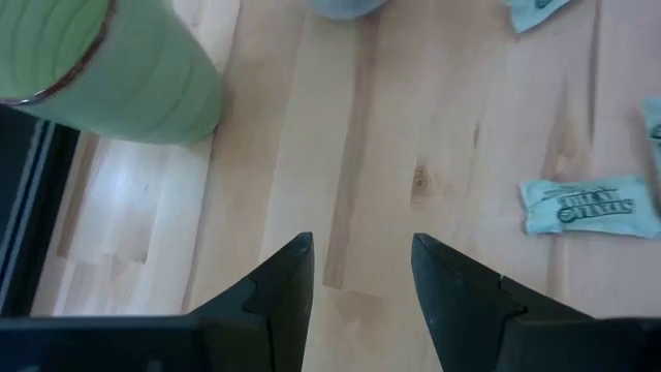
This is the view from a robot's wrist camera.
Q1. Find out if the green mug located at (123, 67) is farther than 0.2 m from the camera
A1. Nope

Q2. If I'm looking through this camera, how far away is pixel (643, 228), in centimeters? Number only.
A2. 15.3

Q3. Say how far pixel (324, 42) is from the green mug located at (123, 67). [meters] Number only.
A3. 0.125

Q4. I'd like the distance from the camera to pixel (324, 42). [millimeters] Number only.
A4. 225

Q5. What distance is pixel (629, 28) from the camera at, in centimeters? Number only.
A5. 17.4

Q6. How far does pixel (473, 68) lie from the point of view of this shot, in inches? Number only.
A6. 7.6

